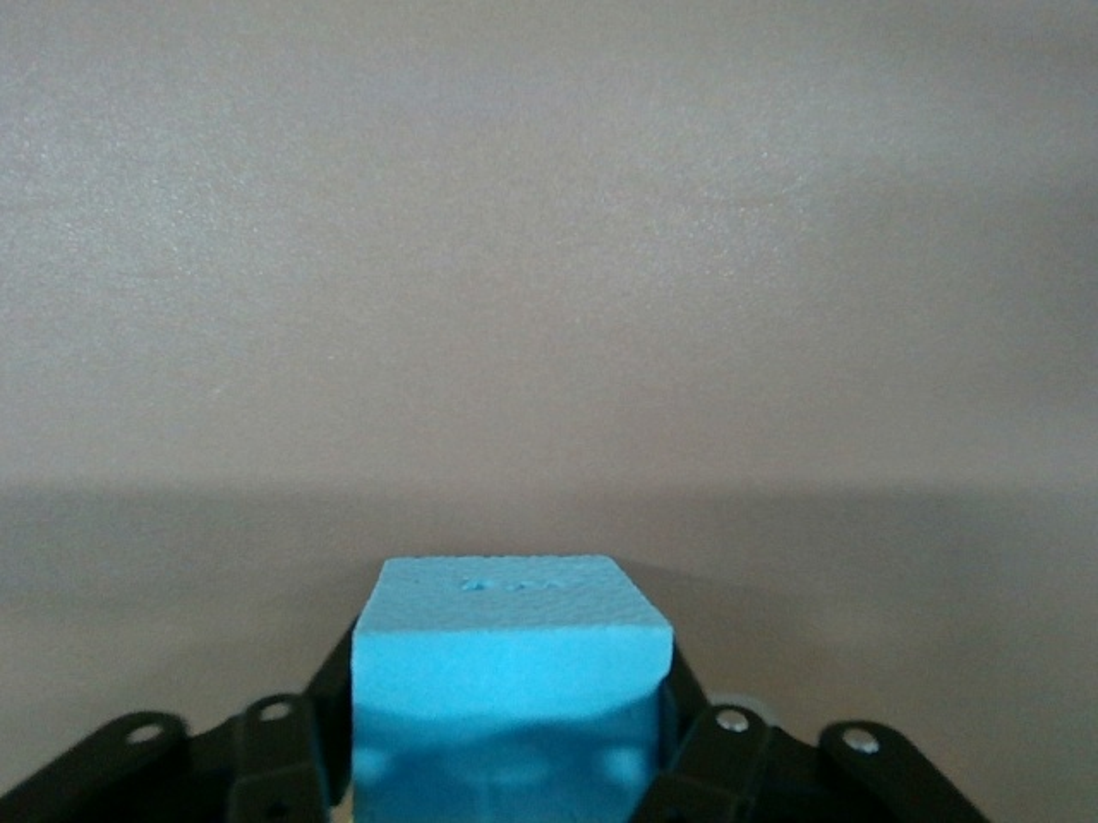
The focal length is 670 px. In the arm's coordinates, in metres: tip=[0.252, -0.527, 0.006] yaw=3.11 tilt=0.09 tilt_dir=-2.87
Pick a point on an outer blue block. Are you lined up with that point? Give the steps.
Outer blue block: at (508, 672)
Going straight down, the gripper lands at: (512, 670)
Gap right in the picture ≈ -0.001 m
Gap up in the picture ≈ 0.020 m
Picture right, in the arm's axes = (cos(yaw), sin(yaw)) = (cos(3.11), sin(3.11)) = (-1.000, 0.032)
Picture up, in the arm's axes = (-sin(yaw), cos(yaw)) = (-0.032, -1.000)
Move = gap right · picture right + gap up · picture up = -0.001 · (-1.000, 0.032) + 0.020 · (-0.032, -1.000) = (0.000, -0.020) m
New position = tip + move = (0.252, -0.527) + (0.000, -0.020) = (0.252, -0.547) m
Length of the move = √(0.000² + (-0.020)²) = 0.02000 m
Lined up (within 0.02 m)? 0.02000 ≥ 0.02, so no
